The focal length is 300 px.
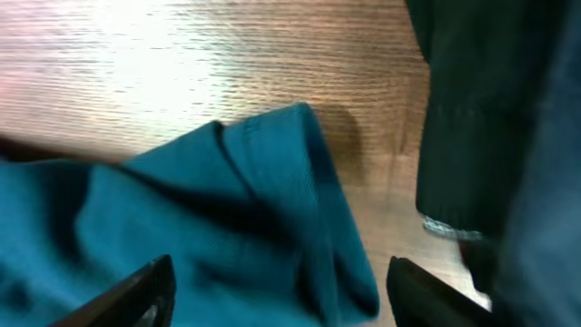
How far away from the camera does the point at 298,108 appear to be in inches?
4.59

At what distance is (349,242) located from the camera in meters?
0.129

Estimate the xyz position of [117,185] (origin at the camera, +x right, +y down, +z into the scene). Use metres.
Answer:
(-0.088, 0.012, 0.151)

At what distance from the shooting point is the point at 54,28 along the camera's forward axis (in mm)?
151

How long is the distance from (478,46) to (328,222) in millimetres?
82

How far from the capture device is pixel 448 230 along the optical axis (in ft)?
0.286

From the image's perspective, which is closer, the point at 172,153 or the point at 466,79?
the point at 466,79

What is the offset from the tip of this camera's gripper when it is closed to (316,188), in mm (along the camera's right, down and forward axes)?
(12, -24, 27)

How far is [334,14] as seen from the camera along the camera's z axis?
0.369 feet

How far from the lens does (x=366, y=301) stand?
0.438 feet

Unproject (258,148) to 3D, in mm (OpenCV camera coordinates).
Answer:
(-12, -6, 123)

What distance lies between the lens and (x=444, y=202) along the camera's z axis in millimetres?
87

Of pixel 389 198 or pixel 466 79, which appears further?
pixel 389 198

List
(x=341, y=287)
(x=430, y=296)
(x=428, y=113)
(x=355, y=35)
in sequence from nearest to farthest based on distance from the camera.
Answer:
(x=430, y=296) → (x=428, y=113) → (x=355, y=35) → (x=341, y=287)

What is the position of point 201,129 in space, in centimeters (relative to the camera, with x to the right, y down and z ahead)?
(-4.0, -1.5, 13.8)

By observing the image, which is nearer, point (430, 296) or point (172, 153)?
point (430, 296)

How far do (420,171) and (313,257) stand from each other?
61 millimetres

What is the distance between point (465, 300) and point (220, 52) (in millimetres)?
123

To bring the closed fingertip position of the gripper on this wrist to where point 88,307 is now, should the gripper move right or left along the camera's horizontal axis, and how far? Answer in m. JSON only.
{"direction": "left", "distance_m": 0.041}

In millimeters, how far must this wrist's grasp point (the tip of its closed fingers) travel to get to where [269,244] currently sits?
37

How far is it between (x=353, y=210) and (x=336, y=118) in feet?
0.134

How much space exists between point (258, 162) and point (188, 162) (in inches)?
1.46

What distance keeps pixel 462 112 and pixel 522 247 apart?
0.037 meters

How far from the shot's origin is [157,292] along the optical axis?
8.1cm

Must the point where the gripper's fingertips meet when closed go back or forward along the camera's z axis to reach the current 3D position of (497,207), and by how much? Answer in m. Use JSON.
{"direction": "back", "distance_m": 0.017}

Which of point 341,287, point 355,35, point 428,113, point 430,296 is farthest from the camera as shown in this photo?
point 341,287

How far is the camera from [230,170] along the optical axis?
0.131m
